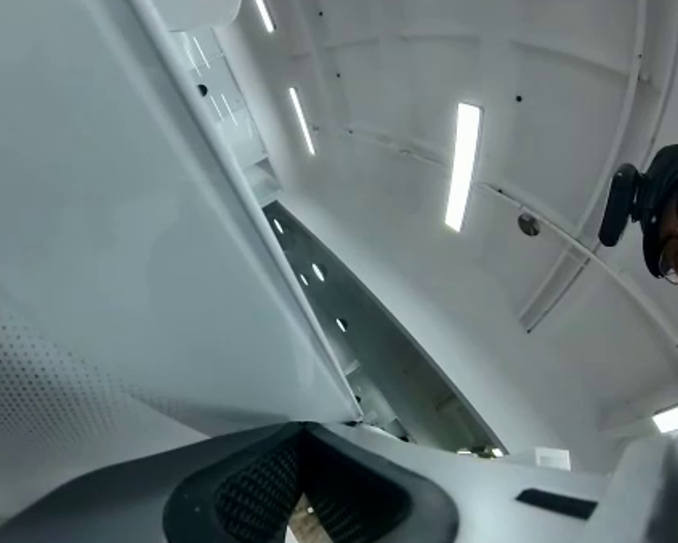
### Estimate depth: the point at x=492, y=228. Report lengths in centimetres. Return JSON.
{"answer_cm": 288.4}

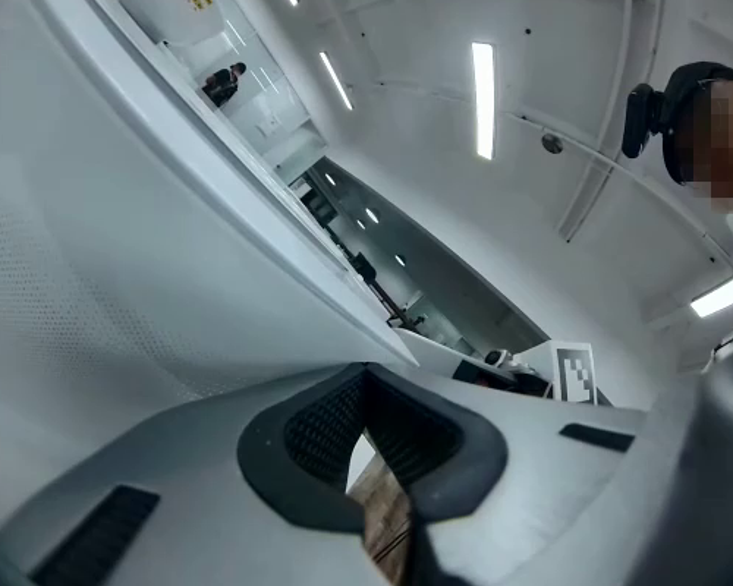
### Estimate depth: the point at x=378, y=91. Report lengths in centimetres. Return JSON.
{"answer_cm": 335.0}

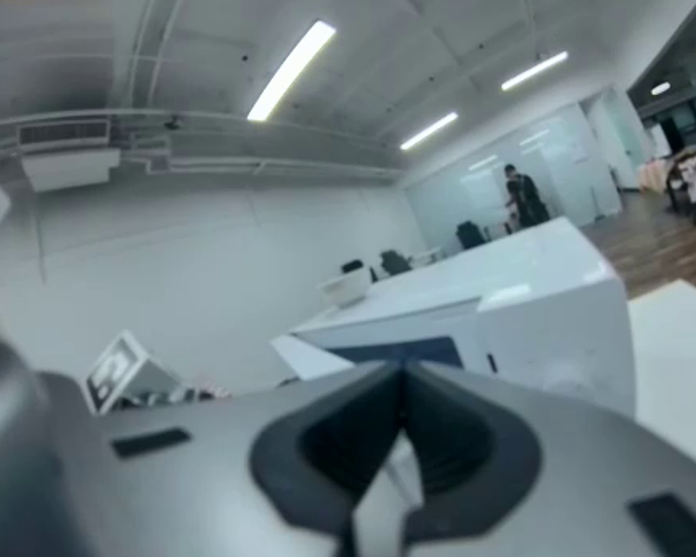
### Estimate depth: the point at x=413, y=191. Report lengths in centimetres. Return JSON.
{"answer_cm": 549.5}

